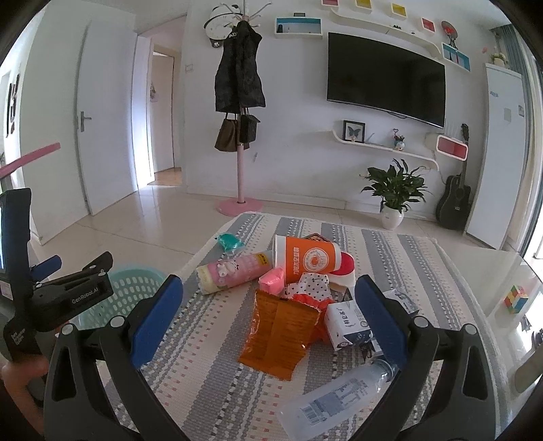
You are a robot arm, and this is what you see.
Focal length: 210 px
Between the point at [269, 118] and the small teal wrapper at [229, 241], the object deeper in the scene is the point at [269, 118].
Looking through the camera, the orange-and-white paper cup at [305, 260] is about 34.2cm away.
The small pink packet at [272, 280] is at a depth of 30.6cm.
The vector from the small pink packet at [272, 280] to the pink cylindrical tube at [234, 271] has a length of 7.6cm.
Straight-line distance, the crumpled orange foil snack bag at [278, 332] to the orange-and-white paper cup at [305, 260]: 14.2cm.
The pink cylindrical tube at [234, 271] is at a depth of 34.6cm.
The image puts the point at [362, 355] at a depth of 23.4cm.
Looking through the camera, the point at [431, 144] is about 127.3cm away.
